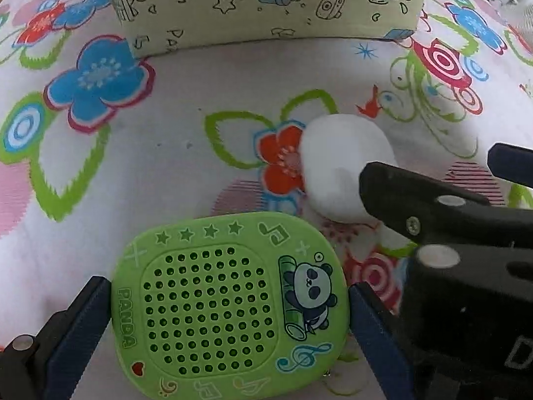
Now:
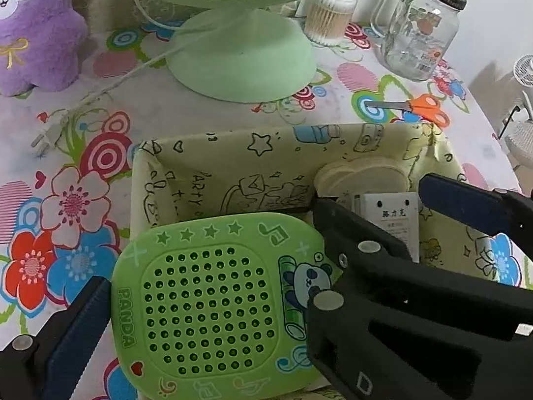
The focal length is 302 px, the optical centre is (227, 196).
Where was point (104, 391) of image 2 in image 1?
[74, 66]
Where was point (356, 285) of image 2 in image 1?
on the gripper
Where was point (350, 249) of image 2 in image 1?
on the gripper
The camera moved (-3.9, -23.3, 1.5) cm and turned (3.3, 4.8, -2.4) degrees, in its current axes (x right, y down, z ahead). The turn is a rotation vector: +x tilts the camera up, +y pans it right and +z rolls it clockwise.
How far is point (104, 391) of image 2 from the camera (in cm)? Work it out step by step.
Match in image 1: (74, 66)
Lens distortion: too large to triangulate
Depth by eye ~ 17.2 cm
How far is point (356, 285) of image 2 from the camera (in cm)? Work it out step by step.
Match in image 1: it moves with the camera, so can't triangulate
Depth by eye ~ 7.4 cm
